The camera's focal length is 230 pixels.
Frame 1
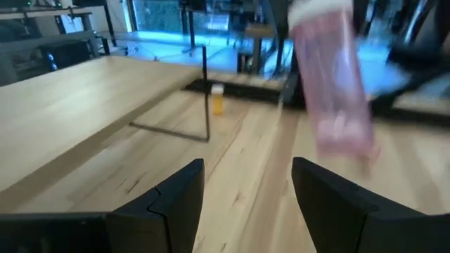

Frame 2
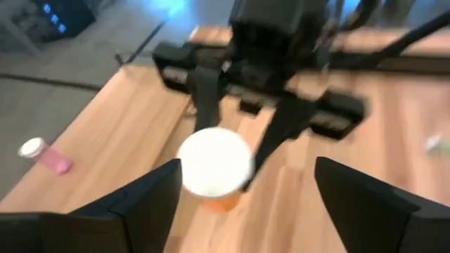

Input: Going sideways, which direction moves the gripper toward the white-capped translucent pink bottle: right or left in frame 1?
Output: Right
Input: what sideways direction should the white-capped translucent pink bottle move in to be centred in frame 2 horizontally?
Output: Right
